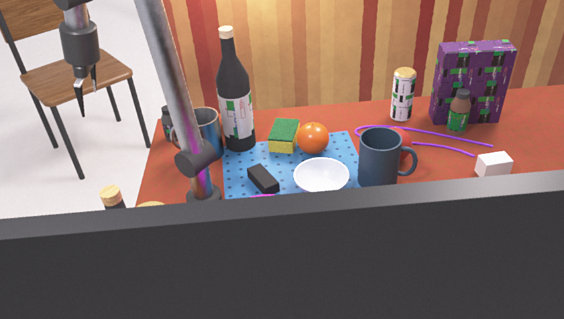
> camera to the bottle at 459,113 distance pls
Report lengths in inches. Just the number.
44.2
> Estimate the true distance between the block at 493,164 and the bottle at 459,113. Report lengths in inches. Just the number.
6.8
> Farther one, the can at 403,94 or the block at 493,164?
can
> Give me the range from the camera to the spot at 388,180. Report lengths in inches. Just the number.
39.2
> depth from camera for the sponge at 284,135
Report lengths in inches. Just the number.
44.6
> distance camera the spot at 473,157
Report lengths in inches. Just the number.
43.0
